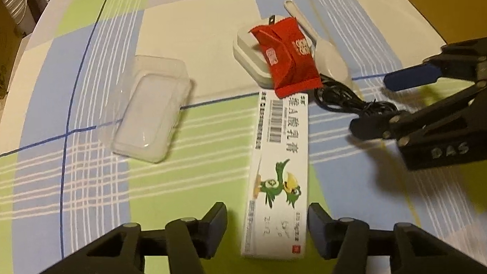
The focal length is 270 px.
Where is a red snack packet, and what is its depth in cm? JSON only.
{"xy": [282, 42], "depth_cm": 19.6}
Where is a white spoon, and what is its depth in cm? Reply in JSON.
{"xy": [329, 63], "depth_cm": 23.4}
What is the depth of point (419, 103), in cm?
24.3
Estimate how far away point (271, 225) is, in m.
0.158
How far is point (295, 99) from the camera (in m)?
0.204
